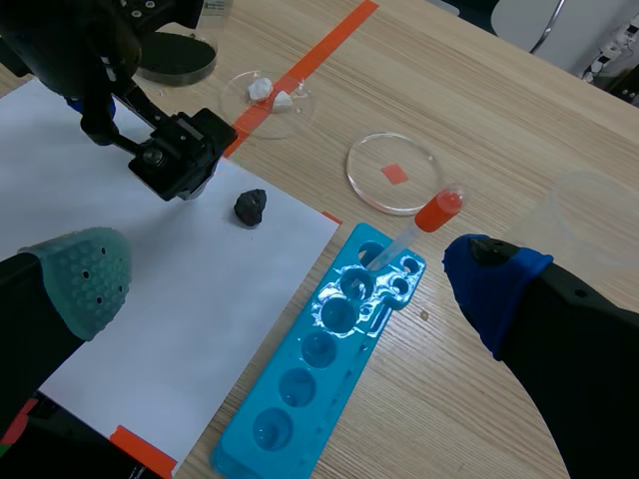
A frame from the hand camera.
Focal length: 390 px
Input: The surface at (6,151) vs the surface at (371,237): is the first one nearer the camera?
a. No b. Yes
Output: a.
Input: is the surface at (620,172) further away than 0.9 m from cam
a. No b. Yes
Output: a.
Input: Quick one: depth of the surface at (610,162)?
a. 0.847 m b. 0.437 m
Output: b.
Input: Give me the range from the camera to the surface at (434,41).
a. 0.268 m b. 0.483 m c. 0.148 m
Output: b.
